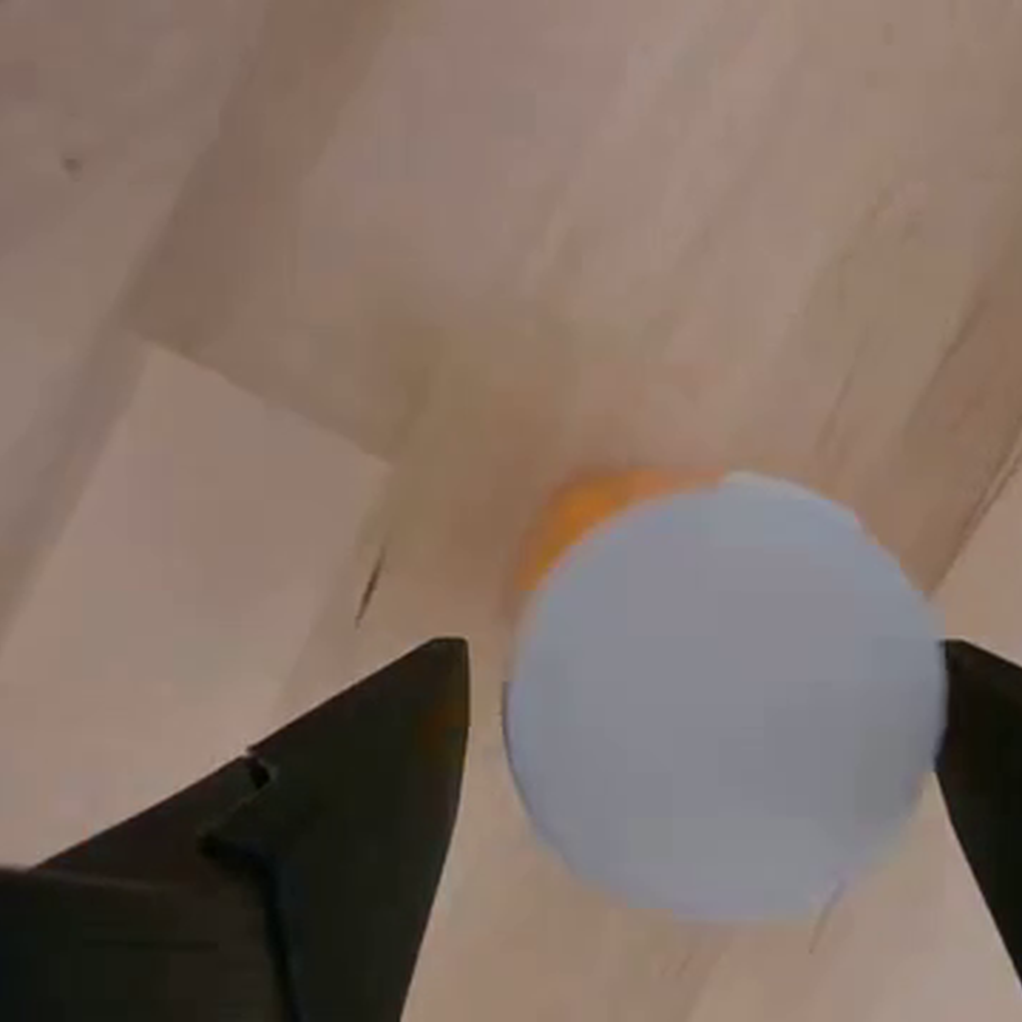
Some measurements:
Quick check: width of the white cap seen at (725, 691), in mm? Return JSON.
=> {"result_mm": 42}
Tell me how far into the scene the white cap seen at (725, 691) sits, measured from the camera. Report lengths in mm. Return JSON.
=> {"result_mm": 85}
